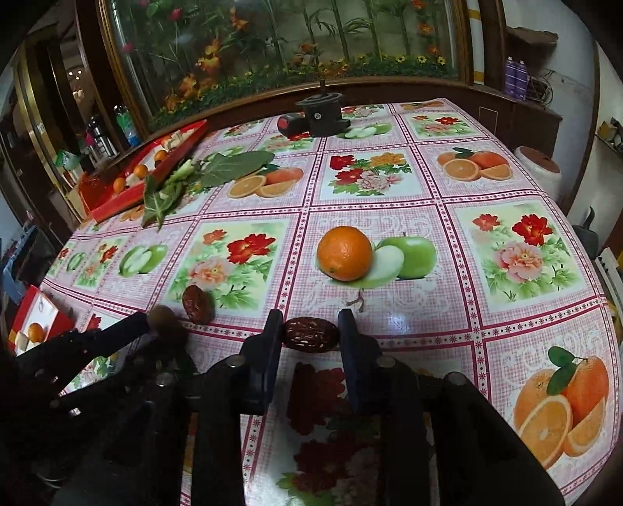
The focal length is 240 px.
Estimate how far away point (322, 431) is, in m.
0.098
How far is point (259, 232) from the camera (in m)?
0.208
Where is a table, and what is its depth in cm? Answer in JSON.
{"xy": [458, 312], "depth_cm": 12.0}
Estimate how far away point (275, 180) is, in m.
0.263
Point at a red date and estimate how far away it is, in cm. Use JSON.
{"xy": [310, 335], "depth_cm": 10.8}
